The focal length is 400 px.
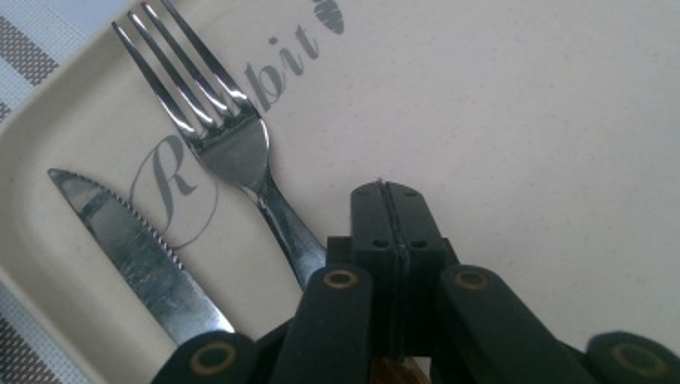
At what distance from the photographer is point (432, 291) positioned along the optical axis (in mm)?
77

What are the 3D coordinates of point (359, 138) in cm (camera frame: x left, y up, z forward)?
(-0.6, 1.7, 12.4)

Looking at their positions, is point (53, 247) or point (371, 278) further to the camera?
point (53, 247)

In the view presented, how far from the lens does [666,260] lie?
109mm

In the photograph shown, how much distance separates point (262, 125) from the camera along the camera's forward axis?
0.414ft

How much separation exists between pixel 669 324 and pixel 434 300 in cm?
7.6

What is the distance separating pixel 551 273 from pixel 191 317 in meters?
0.102

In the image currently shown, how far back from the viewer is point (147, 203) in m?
0.122

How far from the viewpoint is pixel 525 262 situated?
0.364 feet

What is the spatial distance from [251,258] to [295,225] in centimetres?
1.6

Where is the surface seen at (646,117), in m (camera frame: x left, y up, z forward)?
(-0.094, 0.023, 0.120)

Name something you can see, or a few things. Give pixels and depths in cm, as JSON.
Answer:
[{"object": "steel fork", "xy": [220, 130], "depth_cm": 12.6}, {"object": "serrated knife", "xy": [127, 249], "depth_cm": 11.7}]

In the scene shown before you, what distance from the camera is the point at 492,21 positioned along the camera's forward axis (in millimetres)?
132

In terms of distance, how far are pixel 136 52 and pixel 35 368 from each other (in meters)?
0.103

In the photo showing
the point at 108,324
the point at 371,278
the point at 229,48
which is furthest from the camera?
the point at 229,48

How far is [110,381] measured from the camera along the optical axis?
10.1 cm

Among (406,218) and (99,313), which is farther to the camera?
(99,313)

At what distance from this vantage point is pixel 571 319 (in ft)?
0.348
